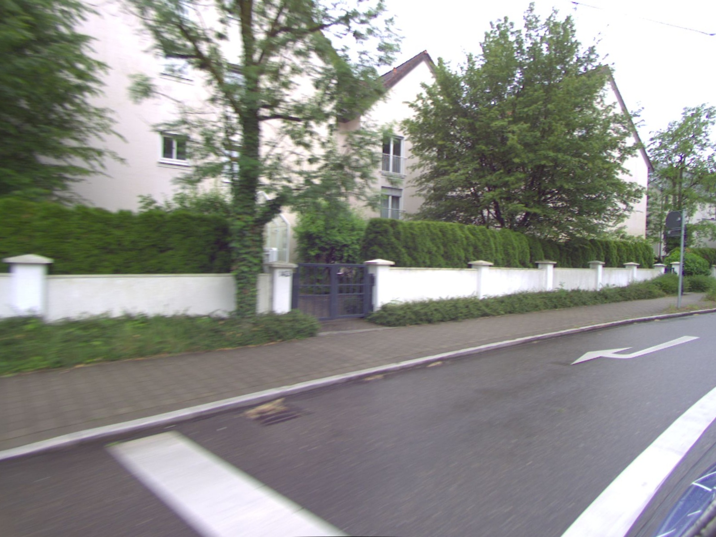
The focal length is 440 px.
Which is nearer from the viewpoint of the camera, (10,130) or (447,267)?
(10,130)

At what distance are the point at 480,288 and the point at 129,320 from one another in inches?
359

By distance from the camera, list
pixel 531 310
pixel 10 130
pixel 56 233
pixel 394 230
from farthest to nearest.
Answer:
pixel 531 310
pixel 394 230
pixel 10 130
pixel 56 233

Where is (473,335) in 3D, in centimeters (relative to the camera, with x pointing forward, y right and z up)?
(861, 222, -124)

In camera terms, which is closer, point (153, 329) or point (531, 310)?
point (153, 329)

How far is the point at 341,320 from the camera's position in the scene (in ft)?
32.1

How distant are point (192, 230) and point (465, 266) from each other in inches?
291

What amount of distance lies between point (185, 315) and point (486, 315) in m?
7.28

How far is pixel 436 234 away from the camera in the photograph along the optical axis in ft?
39.7

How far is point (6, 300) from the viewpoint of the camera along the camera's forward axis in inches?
244

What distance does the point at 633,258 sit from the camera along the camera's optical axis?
68.9 ft

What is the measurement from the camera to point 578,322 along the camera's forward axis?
10.7 metres

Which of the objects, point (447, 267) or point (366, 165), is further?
point (447, 267)

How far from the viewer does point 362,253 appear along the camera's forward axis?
11.5 meters

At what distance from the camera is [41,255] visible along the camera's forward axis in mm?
6455

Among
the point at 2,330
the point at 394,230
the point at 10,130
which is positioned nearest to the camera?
the point at 2,330

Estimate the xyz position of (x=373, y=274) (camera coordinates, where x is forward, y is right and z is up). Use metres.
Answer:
(10.21, 0.37, -0.12)

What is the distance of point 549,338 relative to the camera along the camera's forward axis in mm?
9126

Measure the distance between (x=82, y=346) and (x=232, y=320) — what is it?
93.5 inches

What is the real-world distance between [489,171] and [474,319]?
8.64 metres

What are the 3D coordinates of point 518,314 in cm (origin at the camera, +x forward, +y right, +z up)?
(1187, 426, -118)

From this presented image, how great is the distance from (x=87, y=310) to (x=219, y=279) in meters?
2.11

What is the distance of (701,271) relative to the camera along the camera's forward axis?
26.1m
